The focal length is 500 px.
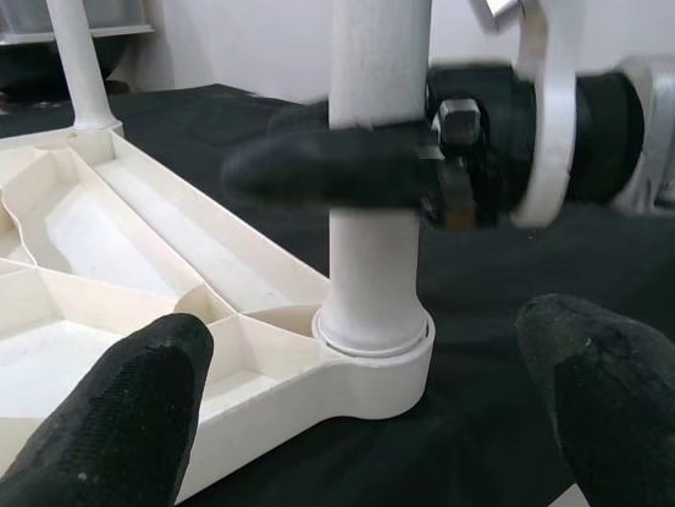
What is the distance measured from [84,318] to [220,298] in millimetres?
92

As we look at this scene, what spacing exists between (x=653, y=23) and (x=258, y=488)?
18.67 inches

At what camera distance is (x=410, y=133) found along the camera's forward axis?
0.167 meters

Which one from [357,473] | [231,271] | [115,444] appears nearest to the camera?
[115,444]

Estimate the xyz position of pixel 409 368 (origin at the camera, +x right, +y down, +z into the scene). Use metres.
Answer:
(0.033, 0.053, 0.227)

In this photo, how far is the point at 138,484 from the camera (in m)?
0.065

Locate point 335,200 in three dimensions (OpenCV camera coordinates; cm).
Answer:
(-0.1, -1.8, 16.8)

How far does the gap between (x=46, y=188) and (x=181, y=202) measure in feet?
0.451

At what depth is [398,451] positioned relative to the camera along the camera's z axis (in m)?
0.226

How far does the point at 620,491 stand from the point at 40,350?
291 mm

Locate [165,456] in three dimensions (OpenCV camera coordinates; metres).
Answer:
(-0.026, 0.030, 0.072)

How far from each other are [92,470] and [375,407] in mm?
184

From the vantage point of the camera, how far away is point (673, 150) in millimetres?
165

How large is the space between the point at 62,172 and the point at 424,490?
450 mm

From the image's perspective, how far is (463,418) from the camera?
0.246 m

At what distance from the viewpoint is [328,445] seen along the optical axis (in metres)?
0.225

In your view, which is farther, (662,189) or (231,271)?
(231,271)

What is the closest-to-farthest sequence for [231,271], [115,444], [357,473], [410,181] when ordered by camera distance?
[115,444] < [410,181] < [357,473] < [231,271]

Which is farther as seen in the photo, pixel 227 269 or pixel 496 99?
pixel 227 269

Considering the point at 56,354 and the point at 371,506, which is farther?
the point at 56,354

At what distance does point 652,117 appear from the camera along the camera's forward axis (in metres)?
0.162

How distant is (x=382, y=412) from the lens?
233 mm

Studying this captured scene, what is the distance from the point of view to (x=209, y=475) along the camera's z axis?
0.203 metres
